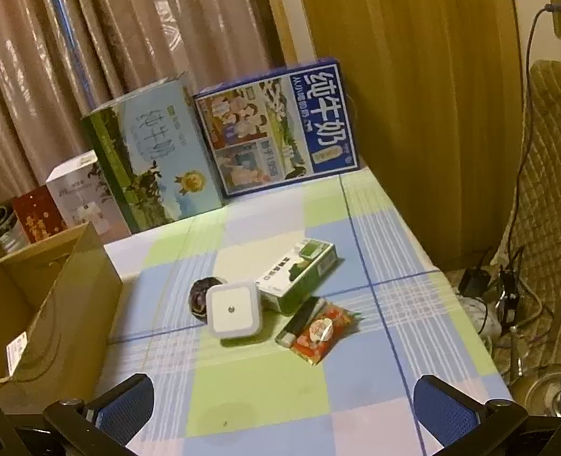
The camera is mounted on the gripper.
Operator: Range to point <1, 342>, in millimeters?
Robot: Depth: 515 mm.
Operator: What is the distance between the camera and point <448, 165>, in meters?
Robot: Around 0.908 m.
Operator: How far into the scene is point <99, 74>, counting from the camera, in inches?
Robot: I'd estimate 57.1 in.
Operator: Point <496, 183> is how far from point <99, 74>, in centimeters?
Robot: I'd say 149.8 cm.
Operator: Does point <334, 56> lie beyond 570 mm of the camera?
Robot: yes
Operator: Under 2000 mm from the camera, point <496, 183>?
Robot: yes
